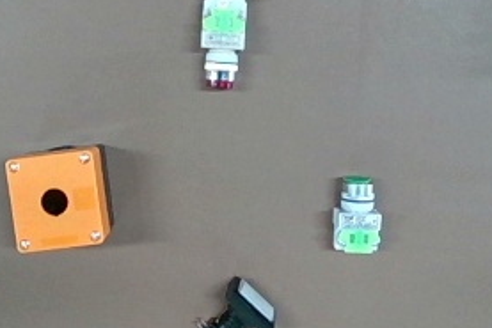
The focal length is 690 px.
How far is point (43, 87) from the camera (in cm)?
61.1
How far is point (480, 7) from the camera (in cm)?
60.6
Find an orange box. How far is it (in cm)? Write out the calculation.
Position in the image: (59, 185)
Edge pixels: (54, 148), (65, 247)
Apparent size = √((65 - 54)² + (247 - 148)²) = 100 px
Physical size ≈ 8.1 cm
Depth = focal length · physical size / apparent size = 690 · 8.1 / 100 = 55.9 cm
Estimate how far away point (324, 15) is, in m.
0.607
